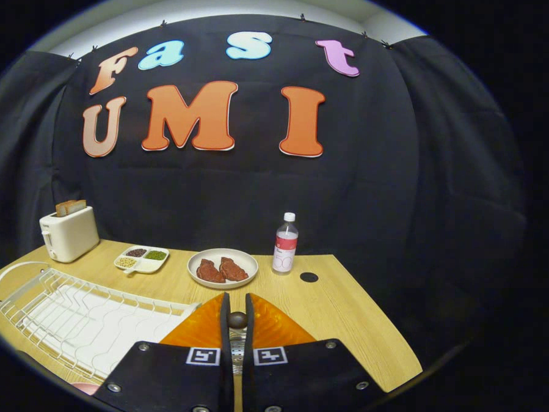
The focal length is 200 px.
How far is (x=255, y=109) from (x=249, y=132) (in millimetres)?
101

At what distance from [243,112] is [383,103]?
0.603 metres

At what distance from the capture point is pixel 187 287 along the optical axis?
404mm

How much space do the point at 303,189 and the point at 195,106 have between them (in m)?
0.506

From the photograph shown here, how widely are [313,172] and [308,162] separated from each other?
0.128 ft

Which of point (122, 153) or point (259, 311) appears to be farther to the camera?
point (122, 153)

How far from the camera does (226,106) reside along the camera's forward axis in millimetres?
592

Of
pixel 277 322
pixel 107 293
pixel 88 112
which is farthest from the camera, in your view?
pixel 88 112

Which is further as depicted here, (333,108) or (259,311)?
(333,108)

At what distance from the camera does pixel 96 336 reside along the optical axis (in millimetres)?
160

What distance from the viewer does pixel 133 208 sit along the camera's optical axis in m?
0.624

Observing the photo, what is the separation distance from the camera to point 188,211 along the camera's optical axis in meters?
0.649

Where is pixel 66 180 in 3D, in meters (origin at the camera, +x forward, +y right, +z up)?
(0.558, -0.977, 0.160)

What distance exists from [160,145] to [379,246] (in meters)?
0.967

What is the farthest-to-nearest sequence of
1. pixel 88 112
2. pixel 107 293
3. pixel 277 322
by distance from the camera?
pixel 88 112 → pixel 107 293 → pixel 277 322

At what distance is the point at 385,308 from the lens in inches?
31.51

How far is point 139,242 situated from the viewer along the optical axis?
2.136 ft

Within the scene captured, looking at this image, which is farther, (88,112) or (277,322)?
(88,112)

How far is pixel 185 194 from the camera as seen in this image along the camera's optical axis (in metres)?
0.636

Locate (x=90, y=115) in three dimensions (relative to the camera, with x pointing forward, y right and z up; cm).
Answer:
(51.6, -79.8, 50.3)

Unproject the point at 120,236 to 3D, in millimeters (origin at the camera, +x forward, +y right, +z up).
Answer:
(639, -628, -146)

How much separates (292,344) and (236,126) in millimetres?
671

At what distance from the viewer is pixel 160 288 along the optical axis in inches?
14.72
